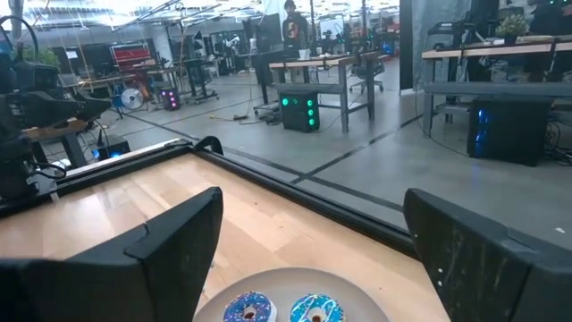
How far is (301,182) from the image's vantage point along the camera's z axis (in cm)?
244.7

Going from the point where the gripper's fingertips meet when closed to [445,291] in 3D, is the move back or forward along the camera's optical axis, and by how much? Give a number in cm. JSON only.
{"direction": "back", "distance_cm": 2.6}

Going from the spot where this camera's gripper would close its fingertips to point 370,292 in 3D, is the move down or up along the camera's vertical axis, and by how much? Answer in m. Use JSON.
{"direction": "down", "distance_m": 0.114}

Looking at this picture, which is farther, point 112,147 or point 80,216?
point 112,147

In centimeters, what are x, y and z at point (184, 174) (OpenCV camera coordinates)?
(-22.7, 3.2, 65.4)

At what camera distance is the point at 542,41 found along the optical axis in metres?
2.058

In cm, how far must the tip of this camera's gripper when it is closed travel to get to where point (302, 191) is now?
36.8

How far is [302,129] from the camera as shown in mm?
3803

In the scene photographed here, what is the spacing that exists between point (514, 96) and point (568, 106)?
0.335 meters

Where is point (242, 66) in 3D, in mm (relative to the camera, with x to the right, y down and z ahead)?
(-780, -1747, 5351)

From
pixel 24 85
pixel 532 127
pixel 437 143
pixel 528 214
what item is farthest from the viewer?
pixel 437 143

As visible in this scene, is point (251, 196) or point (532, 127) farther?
point (532, 127)

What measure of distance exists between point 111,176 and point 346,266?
2.026 feet

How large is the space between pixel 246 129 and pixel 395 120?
203.2cm

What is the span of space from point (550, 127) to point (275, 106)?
330.4 cm

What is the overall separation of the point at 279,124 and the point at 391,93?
2164 millimetres

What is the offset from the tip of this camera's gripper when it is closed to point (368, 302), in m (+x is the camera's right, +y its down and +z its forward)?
(0.067, 0.112, 0.156)

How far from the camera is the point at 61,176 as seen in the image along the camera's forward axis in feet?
2.182

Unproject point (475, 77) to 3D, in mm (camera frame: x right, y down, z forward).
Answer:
(1965, -861, 2953)

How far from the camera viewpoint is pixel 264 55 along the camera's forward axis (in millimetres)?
4133

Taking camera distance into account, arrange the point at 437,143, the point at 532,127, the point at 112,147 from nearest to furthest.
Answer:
the point at 532,127
the point at 112,147
the point at 437,143

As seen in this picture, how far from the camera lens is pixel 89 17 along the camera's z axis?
4405 millimetres

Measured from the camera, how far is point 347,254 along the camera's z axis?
0.348 m

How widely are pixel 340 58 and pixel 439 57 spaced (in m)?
1.054

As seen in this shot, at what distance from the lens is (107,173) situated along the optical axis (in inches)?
27.19

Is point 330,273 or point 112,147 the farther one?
point 112,147

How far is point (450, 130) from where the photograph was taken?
306.7 cm
